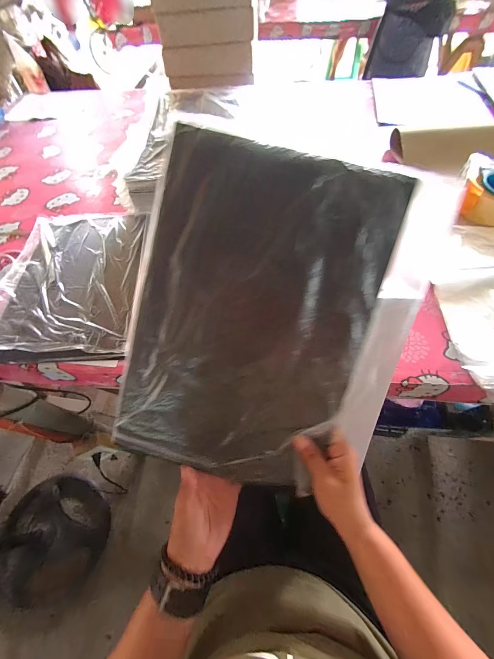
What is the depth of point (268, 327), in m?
0.284
